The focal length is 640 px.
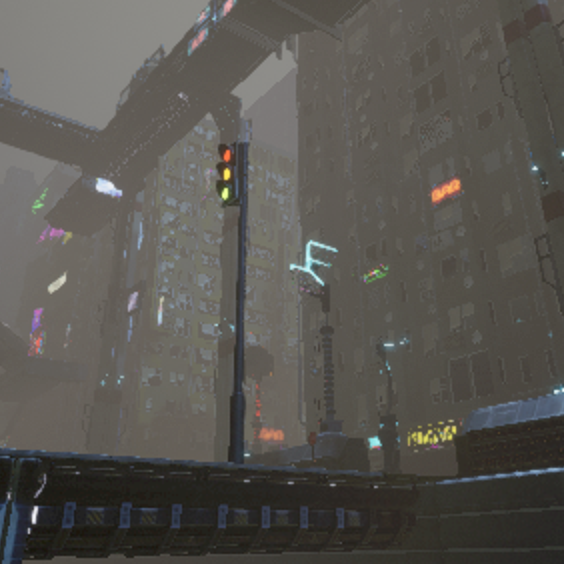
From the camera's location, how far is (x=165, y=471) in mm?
18569

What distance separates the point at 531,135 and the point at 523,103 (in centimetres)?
166

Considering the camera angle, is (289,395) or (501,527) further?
(289,395)

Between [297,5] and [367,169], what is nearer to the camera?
[297,5]

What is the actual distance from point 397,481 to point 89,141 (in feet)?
139

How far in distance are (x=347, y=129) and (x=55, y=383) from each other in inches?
1732

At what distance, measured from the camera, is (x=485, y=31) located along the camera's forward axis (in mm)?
38691

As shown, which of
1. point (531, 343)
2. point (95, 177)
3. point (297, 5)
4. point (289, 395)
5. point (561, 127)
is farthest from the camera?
point (289, 395)

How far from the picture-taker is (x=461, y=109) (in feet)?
125

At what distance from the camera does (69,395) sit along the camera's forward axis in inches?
3206

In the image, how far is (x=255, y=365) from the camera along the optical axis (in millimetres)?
50203

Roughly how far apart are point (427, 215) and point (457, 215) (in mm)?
2186

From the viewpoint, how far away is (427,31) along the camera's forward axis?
4026 centimetres

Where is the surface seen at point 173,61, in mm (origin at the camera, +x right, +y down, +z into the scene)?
(-7973, -16538, 45758)

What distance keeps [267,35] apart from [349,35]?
8271 millimetres

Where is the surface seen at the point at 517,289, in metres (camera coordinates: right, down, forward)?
(12.35, 0.14, 33.32)

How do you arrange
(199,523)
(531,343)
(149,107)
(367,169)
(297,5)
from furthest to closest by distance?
(149,107)
(367,169)
(297,5)
(531,343)
(199,523)

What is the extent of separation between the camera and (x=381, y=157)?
42.1 m

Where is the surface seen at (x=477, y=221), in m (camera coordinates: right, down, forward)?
(10.97, -3.63, 35.24)

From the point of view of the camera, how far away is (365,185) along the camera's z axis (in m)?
42.9

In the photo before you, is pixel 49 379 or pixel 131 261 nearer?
pixel 131 261

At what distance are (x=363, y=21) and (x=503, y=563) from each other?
3980 cm

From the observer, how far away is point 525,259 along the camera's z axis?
33.3 metres
